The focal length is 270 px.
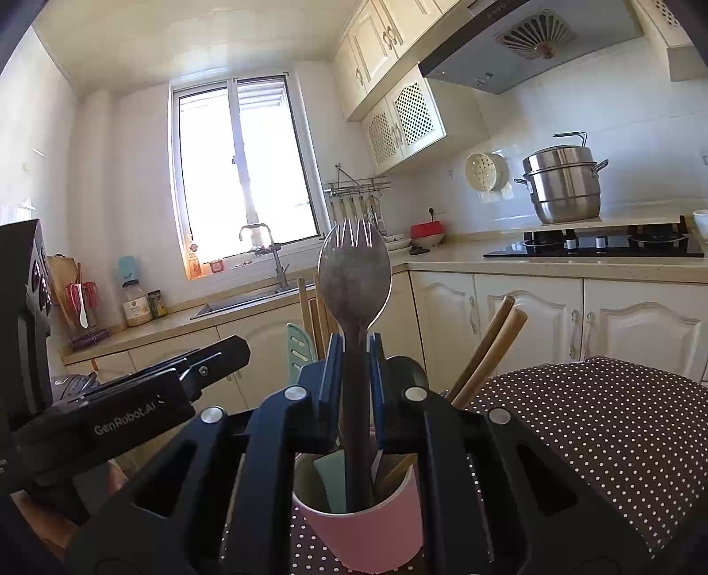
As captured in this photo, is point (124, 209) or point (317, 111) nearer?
point (124, 209)

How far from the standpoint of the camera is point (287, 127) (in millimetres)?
1699

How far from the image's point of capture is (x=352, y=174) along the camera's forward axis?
1724mm

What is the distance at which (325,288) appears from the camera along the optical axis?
0.411 feet

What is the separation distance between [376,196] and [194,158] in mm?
1258

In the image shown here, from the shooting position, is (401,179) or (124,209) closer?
(124,209)

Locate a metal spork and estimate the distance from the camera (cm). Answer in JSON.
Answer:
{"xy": [354, 283], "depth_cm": 12.5}

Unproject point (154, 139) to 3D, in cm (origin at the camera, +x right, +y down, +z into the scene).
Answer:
(-131.3, -89.0, 126.1)

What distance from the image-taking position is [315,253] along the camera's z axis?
165.0 centimetres

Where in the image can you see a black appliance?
(26,310)

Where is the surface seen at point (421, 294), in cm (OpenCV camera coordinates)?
(28.2, 8.5, 114.8)

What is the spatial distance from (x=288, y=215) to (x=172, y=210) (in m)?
0.746

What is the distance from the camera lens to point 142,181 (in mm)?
1245

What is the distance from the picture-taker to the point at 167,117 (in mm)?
1283

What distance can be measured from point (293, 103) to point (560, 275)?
1.941 metres

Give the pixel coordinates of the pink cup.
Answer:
[363, 531]

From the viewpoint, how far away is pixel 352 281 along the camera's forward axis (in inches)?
4.92

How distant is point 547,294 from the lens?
24.18 inches

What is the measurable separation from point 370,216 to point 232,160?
0.992m
